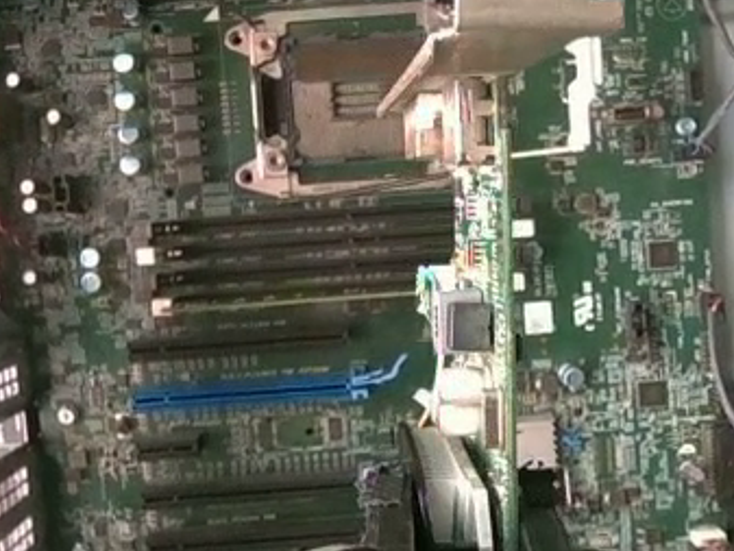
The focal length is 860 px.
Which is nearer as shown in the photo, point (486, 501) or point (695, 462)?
point (486, 501)

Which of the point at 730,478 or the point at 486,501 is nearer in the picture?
the point at 486,501

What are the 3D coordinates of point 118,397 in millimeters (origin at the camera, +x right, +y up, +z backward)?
(-102, -50, -361)

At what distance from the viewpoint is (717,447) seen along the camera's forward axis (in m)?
0.353

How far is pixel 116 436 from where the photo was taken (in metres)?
0.363

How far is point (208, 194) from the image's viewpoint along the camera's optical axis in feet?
1.159

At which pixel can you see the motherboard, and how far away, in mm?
[634, 221], 350 mm

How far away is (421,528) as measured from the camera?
0.457 ft

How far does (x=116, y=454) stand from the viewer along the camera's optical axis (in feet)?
1.189

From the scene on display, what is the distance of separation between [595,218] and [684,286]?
0.047 metres

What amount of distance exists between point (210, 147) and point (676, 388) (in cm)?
21.8

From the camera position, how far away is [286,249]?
13.81 inches

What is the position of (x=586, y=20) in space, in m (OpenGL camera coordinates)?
(0.029, 0.034, -0.111)

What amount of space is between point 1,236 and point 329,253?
0.426 ft

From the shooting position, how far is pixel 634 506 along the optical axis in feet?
1.174

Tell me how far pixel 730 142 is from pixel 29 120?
0.294 m

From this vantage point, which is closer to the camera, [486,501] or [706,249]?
[486,501]

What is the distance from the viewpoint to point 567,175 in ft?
1.145
